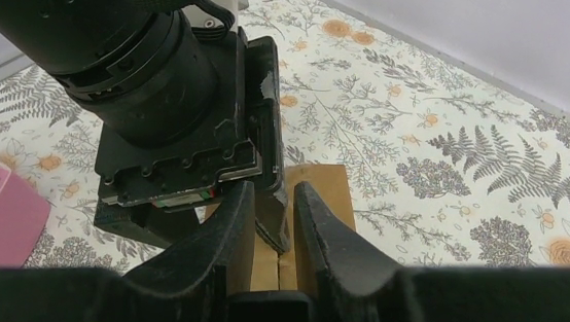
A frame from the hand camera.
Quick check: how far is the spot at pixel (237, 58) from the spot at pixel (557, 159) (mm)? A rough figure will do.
425 mm.

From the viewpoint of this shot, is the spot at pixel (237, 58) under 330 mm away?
Yes.

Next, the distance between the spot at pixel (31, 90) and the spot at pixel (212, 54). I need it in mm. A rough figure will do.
393 mm.

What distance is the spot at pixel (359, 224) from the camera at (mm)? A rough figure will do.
426 mm.

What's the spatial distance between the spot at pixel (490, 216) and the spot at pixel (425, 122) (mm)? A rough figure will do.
128 mm.

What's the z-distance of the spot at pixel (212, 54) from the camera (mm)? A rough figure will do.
222 mm.

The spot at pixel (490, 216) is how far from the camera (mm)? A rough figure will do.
439 mm.

